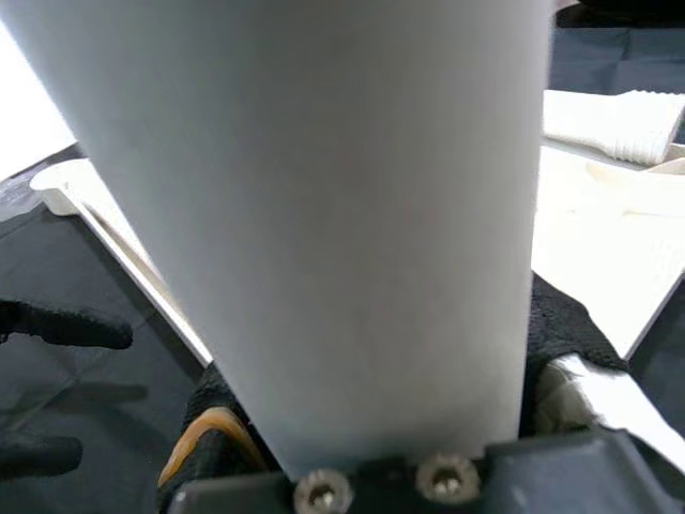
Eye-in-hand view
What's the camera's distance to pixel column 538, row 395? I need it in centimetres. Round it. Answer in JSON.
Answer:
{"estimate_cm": 7}
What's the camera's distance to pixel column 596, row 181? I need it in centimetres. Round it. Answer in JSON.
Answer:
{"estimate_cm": 28}
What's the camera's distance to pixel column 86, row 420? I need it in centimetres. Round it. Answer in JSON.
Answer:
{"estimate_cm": 23}
